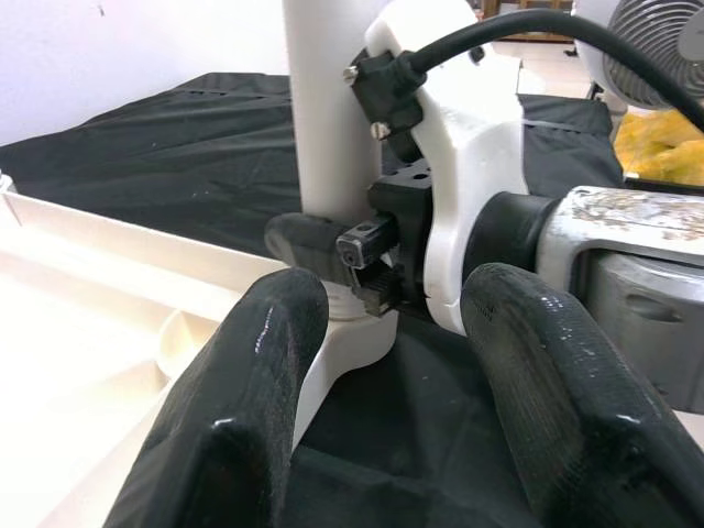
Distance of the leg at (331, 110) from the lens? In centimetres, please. roughly 17.0 centimetres
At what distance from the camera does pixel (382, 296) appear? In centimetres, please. roughly 16.8 centimetres
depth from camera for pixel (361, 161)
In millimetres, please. roughly 183 millimetres
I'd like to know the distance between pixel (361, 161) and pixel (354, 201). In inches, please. roughly 0.7 inches
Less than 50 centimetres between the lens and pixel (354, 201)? yes
